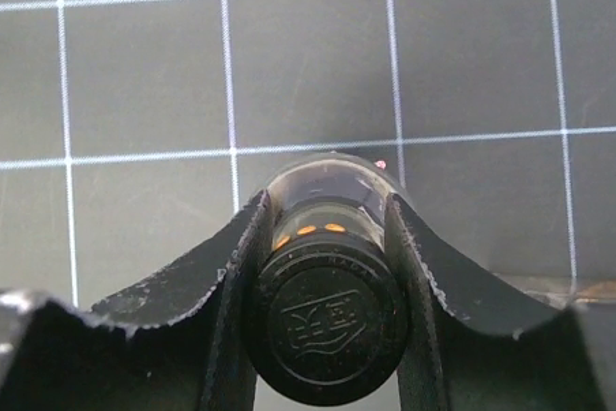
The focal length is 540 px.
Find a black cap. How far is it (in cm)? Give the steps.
Position in the image: (326, 309)
Opposite edges: (286, 246), (361, 396)
Size in pixels = √((361 - 286)² + (396 - 246)²) = 168 px
Real size ≈ 3.1 cm
Distance from the camera = focal length × real size / size in pixels = 540 × 3.1 / 168 = 10.0 cm
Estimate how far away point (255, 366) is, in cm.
9.9
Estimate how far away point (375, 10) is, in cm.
34.9
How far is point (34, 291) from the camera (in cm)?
34.5
